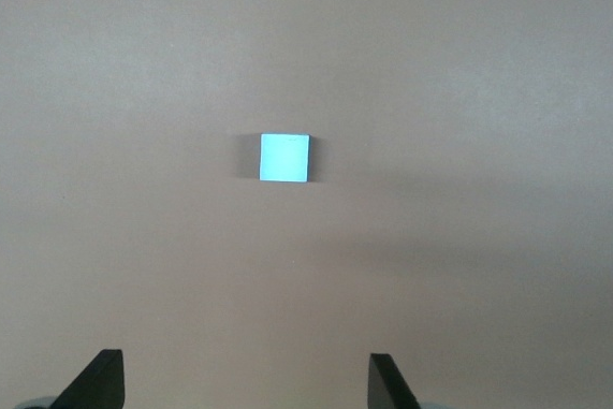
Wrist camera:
- What is the forward (approach-axis) distance from the jaw tips to the blue block, in inches? Roughly is fine. Answer in JSON.
- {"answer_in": 15}
- Does the blue block appear on the left or right relative to the tool tip? Answer in JSON.
- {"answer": "right"}
